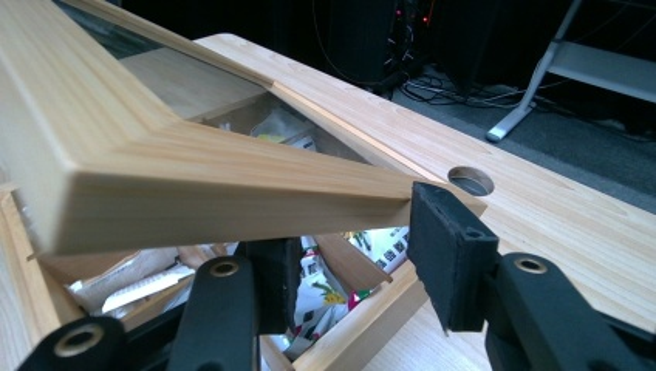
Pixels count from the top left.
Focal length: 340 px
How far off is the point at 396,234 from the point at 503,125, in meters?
About 1.663 meters.

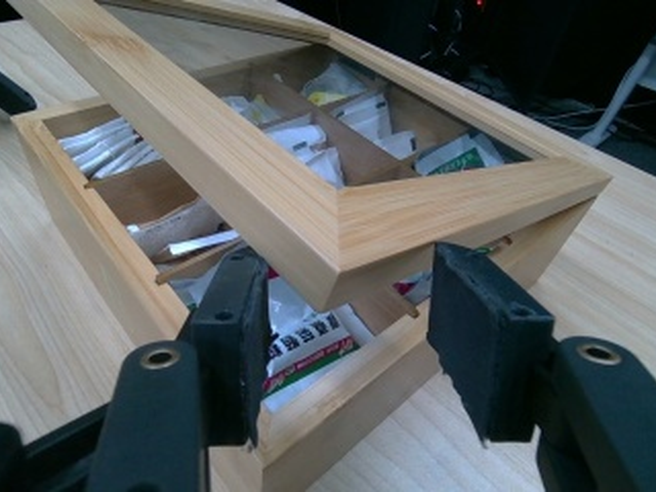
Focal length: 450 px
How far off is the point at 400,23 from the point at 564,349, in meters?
About 1.690 meters.

